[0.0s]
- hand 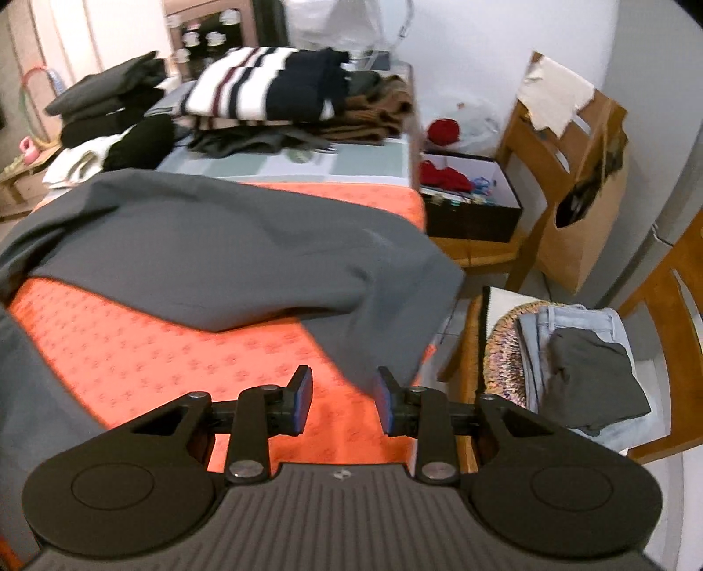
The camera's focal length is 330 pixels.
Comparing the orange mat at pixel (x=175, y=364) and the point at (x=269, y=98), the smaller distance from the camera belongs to the orange mat at pixel (x=175, y=364).
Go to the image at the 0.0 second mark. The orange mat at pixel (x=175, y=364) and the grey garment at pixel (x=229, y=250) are thirteen centimetres apart.
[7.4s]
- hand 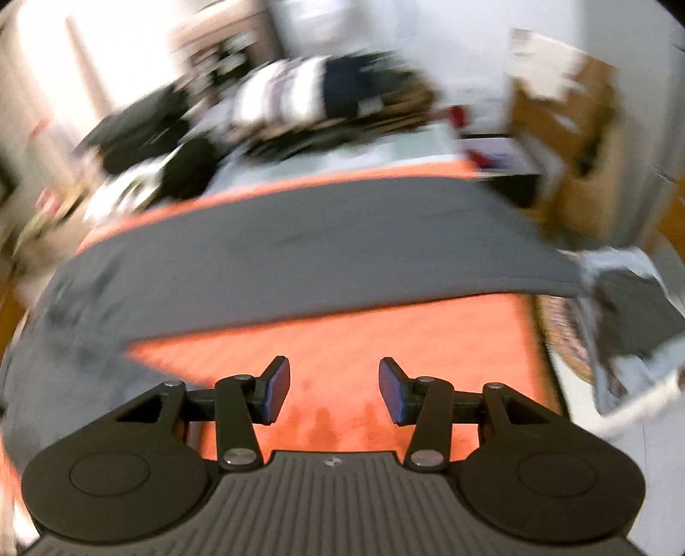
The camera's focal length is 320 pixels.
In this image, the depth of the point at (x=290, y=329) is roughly twenty-nine centimetres.
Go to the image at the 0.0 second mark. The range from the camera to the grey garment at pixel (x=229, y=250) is thirty-one centimetres.
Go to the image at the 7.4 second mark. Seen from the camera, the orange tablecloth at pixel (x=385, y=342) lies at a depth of twenty-six centimetres.
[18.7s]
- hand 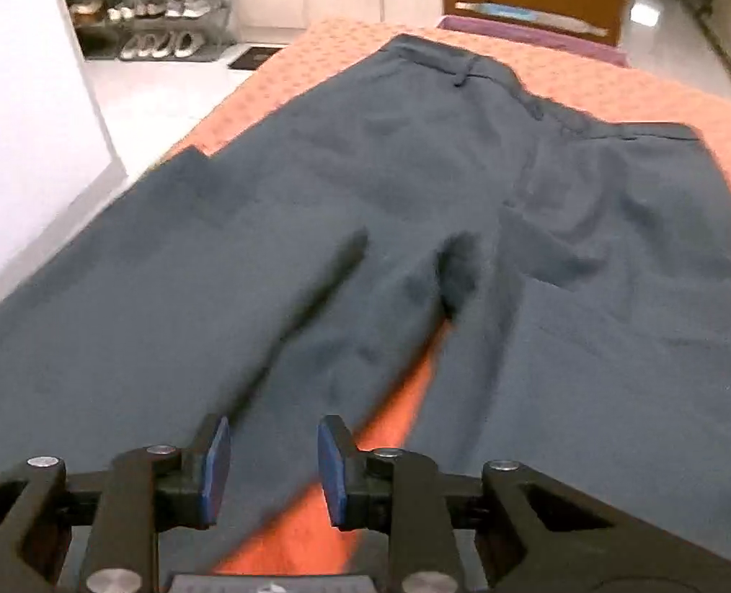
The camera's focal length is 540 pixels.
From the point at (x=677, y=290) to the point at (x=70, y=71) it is one hundred seventy-one centimetres.
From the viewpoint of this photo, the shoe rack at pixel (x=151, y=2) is two hundred forty-five centimetres away.
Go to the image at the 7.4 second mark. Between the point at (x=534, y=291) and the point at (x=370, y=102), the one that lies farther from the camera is the point at (x=370, y=102).
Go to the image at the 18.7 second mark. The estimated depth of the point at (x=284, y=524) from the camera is twenty-six centimetres.
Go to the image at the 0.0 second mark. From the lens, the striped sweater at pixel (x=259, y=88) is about thirty-eight centimetres away.
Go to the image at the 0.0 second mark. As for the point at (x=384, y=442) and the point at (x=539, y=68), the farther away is the point at (x=539, y=68).
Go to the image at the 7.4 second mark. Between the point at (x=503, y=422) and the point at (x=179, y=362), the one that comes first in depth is the point at (x=503, y=422).
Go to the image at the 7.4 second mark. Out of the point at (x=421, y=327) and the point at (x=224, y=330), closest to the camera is the point at (x=421, y=327).
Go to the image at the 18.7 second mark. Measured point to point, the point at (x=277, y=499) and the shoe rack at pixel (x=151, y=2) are three hundred one centimetres apart.
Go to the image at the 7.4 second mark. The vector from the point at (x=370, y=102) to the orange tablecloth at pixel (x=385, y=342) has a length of thirty-seven centimetres.
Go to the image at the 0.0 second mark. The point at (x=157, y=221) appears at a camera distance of thirty-five centimetres.
